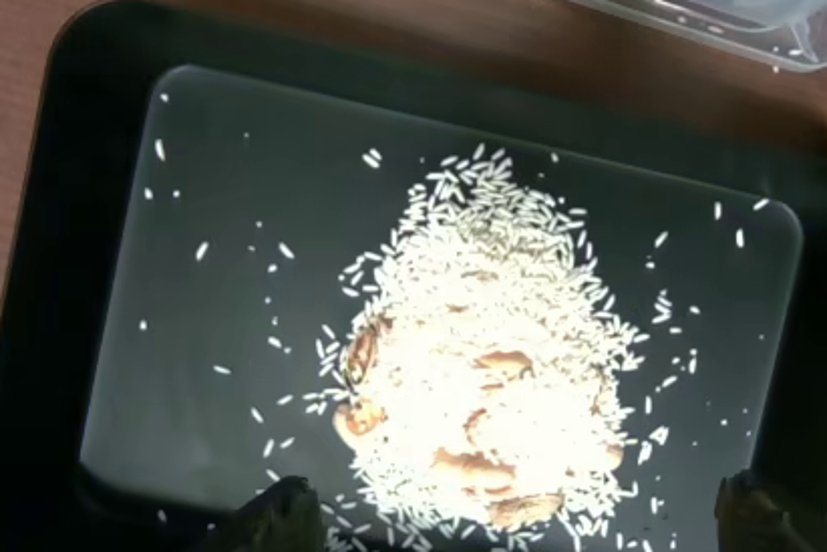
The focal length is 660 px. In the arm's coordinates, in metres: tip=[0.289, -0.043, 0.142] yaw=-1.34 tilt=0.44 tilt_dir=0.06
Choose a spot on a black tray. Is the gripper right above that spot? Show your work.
Black tray: pixel (69, 534)
Going straight down, the gripper lands at: (478, 360)
Offset right in the picture ~ -0.144 m
Offset up in the picture ~ -0.062 m
Picture right, in the arm's axes = (cos(yaw), sin(yaw)) = (cos(-1.34), sin(-1.34)) = (0.229, -0.973)
Picture up, in the arm's axes = (-sin(yaw), cos(yaw)) = (0.973, 0.229)
Move = offset right * picture right + offset up * picture up = -0.144 * (0.229, -0.973) + (-0.062) * (0.973, 0.229) = (-0.093, 0.126) m
Goal = tip + move = (0.289, -0.043) + (-0.093, 0.126) = (0.196, 0.083) m
Length of the move = sqrt((-0.093)**2 + 0.126**2) = 0.157 m
Lined up (within 0.02 m)? 0.157 >= 0.02, so no
